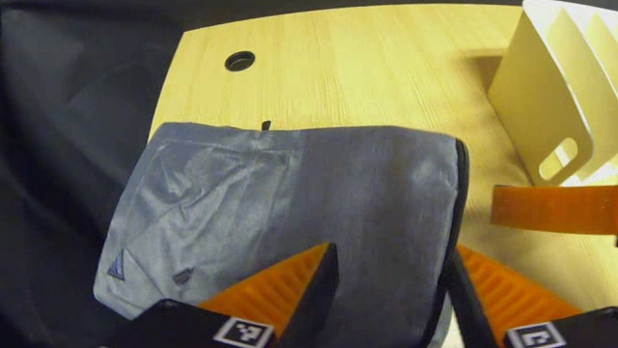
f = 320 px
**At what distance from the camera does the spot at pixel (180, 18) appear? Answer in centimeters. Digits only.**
53.9

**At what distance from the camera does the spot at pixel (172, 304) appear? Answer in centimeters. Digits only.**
8.4

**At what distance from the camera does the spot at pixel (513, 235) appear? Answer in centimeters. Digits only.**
32.7

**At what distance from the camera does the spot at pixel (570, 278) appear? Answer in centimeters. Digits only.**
28.2

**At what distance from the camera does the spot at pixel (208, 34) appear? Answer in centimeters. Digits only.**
58.0

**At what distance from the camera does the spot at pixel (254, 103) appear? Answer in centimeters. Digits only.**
47.4

